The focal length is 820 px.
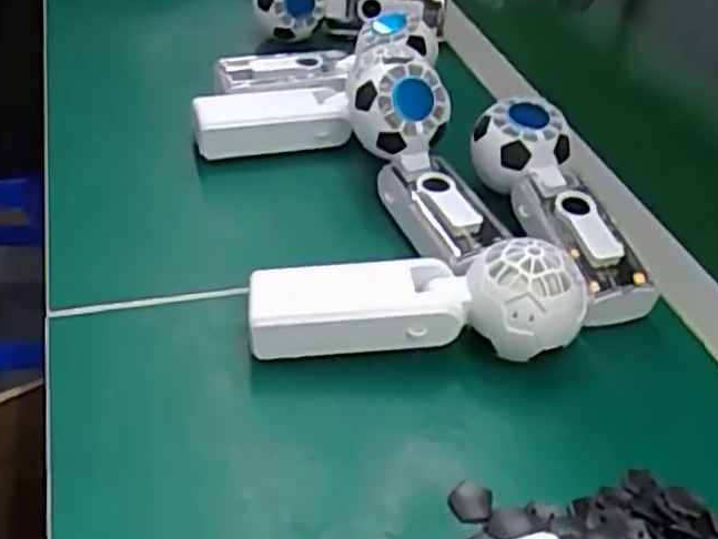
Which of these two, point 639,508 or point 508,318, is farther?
point 508,318

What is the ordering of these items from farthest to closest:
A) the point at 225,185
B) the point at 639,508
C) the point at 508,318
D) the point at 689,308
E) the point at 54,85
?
the point at 54,85, the point at 225,185, the point at 689,308, the point at 508,318, the point at 639,508

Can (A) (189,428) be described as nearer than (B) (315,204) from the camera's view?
Yes

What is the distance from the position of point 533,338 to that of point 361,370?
0.289 feet

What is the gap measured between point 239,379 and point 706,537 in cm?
22.6

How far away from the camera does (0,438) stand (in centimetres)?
90.2

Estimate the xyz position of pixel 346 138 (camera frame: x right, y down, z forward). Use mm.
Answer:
(-9, -92, 580)

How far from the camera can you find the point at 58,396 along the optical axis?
39.8 cm

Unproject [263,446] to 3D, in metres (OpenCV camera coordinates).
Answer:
(-0.045, 0.083, 0.385)

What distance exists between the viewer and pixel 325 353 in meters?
0.422

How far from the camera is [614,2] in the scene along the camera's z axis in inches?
75.92

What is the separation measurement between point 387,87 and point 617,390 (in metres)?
0.231

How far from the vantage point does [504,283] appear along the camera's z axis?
0.415 meters

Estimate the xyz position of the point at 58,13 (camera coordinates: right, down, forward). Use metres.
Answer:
(-0.299, -0.255, 0.816)

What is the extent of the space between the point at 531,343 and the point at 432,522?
108 mm

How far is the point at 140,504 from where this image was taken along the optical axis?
0.361 meters

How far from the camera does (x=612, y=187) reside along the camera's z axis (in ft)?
1.728

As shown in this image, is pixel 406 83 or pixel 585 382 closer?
pixel 585 382

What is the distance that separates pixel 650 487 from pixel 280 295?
0.199 metres

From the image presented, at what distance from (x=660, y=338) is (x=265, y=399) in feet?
0.736

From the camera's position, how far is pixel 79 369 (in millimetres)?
413

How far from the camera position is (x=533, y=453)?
41.0 cm

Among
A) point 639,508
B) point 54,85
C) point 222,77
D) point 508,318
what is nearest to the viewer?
point 639,508
